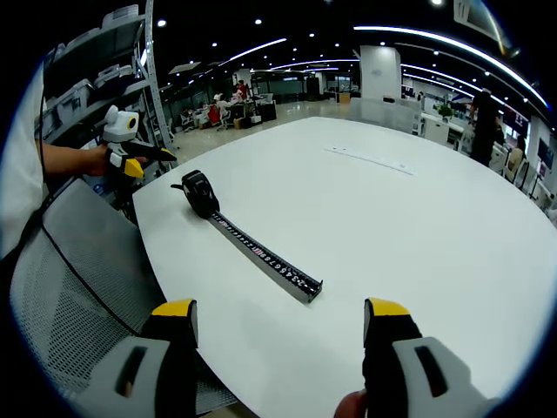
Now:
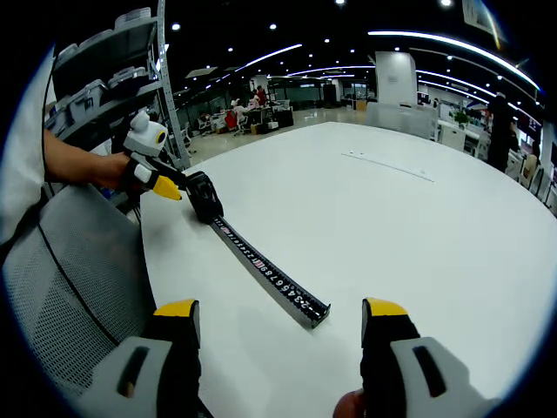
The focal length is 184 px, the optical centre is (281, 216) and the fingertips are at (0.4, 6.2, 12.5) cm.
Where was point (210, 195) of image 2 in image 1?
[207, 192]
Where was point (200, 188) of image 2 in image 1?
[198, 186]
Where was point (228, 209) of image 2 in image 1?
[223, 204]
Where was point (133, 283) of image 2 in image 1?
[140, 279]
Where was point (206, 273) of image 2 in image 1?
[210, 264]
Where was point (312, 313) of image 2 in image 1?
[307, 289]
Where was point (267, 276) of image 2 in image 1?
[266, 261]
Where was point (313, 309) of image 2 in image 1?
[308, 286]
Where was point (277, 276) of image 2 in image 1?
[275, 261]
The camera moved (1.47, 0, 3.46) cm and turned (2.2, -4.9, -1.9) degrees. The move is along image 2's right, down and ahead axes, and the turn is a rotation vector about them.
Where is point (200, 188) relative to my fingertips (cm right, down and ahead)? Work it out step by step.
Same point in image 1: (198, 186)
Lens distortion: too large to triangulate
Depth ≈ 30.0 cm
Right of the camera ≈ -14.3 cm
Down from the camera ≈ -4.8 cm
Offset = (right, down, depth) - fingertips = (-14.3, -4.8, 30.0) - (0.4, 6.2, 12.5) = (-14.7, -11.0, 17.5) cm
Between the fingers? no
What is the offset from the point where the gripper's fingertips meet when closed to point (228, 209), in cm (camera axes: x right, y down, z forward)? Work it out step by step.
Same point in image 1: (223, 204)
Lens distortion: small
Corrected for the turn = (223, 204) rotated by (-2.2, 4.9, 1.9) degrees = (240, 210)
Disparity in x = 240 - 228 = 12 px
Pixels from centre = 240 - 281 = -41 px
Depth = (focal length · move right - pixels from centre · move ahead) / disparity = (184 · 1.47 - (-41) · 3.46) / 12 = (270.48 - (-141.86)) / 12 = 412.34 / 12 = 34.4 cm
Right of the camera ≈ -10.2 cm
Down from the camera ≈ -1.3 cm
Offset = (right, down, depth) - fingertips = (-10.2, -1.3, 34.4) - (0.4, 6.2, 12.5) = (-10.6, -7.5, 21.9) cm
Between the fingers? no
